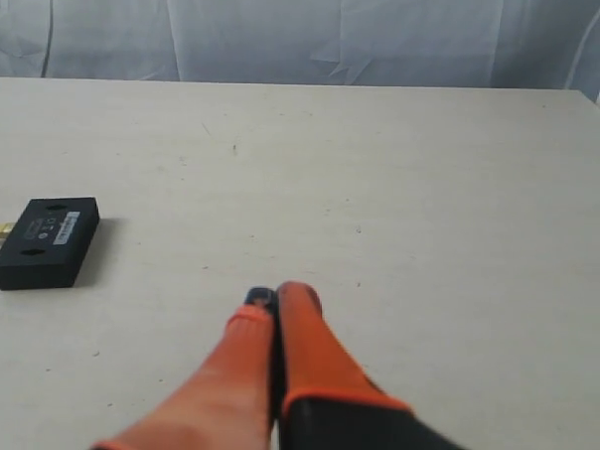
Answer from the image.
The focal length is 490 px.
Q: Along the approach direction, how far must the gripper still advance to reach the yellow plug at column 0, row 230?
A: 254 millimeters
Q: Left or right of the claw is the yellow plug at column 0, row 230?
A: left
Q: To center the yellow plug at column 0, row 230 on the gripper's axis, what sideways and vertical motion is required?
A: 217 millimeters left / 93 millimeters down
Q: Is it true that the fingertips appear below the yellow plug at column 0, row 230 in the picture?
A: yes
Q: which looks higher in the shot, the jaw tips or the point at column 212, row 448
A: the jaw tips
